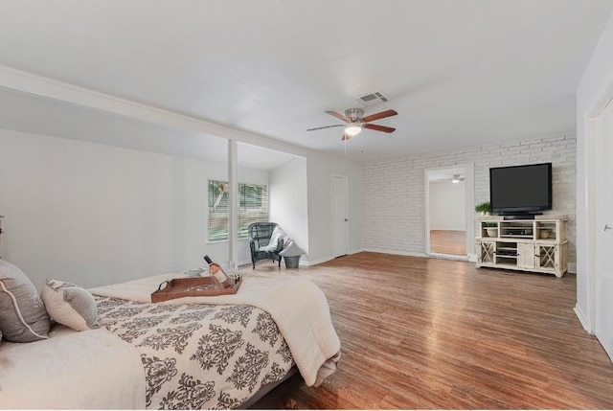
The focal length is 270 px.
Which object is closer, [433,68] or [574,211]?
[433,68]

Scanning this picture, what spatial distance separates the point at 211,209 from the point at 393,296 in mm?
3801

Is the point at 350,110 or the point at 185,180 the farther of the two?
the point at 185,180

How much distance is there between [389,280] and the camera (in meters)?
4.38

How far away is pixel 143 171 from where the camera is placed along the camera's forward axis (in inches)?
174

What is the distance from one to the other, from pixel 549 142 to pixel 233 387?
20.8ft

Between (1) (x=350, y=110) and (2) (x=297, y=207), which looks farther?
(2) (x=297, y=207)

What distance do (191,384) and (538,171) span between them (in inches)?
241

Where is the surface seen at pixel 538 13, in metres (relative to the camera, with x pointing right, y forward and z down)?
(1.57, 1.81, -1.30)

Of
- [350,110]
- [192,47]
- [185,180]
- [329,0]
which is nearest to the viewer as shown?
[329,0]

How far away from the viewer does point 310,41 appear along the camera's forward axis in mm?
2068

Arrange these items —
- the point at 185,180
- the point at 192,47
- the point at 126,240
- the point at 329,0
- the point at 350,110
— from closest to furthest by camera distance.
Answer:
1. the point at 329,0
2. the point at 192,47
3. the point at 350,110
4. the point at 126,240
5. the point at 185,180

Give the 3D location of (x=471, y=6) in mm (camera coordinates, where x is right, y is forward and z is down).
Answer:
(1069, 1728, -1290)

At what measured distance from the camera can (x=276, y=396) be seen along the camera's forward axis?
1720 millimetres

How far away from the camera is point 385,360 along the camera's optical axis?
2.09 m

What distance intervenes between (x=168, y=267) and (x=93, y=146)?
223 centimetres

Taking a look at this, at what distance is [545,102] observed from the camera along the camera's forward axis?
3.33 m

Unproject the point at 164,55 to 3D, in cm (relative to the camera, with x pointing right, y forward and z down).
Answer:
(-118, 221, -125)

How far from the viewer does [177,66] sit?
239 cm

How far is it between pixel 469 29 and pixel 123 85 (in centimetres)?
314

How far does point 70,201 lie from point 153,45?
281 centimetres

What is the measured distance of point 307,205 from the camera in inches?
223

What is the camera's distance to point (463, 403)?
1.62 metres
